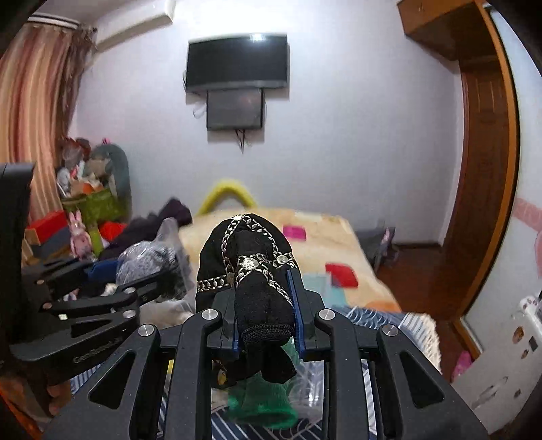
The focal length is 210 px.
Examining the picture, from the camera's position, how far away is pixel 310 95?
125.4cm

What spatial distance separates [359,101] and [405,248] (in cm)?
142.4

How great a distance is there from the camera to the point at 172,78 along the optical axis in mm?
1193

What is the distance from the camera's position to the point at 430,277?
1323 mm

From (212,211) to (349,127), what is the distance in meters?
1.220

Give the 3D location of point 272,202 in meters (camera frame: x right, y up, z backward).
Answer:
(0.055, 0.174, -1.582)

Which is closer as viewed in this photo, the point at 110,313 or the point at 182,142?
the point at 110,313

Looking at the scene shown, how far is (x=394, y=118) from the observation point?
1.260m

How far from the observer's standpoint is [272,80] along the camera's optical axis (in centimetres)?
116.5

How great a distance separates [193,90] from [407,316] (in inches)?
63.51

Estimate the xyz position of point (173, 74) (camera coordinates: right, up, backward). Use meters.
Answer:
(-0.701, 1.152, -1.182)

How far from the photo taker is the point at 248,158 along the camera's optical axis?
1.454 m

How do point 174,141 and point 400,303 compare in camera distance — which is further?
point 174,141

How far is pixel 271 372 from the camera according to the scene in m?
0.092

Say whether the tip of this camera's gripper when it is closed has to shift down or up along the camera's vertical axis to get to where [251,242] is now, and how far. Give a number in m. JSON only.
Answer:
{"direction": "up", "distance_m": 0.027}

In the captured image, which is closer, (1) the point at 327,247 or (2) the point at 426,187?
(1) the point at 327,247

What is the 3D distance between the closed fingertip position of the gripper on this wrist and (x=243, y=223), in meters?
0.041

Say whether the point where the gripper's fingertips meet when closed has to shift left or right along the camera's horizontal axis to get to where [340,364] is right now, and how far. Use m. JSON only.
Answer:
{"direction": "right", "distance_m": 0.022}

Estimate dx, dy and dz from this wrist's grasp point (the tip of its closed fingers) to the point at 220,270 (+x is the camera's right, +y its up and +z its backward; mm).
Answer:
(-28, 10, 8)

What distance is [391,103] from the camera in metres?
1.211

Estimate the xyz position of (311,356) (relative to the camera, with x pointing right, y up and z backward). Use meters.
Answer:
(0.017, -0.049, -0.066)

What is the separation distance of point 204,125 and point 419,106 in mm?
1763

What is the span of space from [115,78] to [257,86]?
132.0 centimetres

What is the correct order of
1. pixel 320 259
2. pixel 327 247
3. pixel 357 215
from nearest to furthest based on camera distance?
1. pixel 320 259
2. pixel 327 247
3. pixel 357 215

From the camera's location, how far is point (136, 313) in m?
0.087

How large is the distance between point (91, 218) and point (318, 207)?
5.731 feet

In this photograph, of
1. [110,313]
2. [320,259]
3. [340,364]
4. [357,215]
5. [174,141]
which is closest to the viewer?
[340,364]
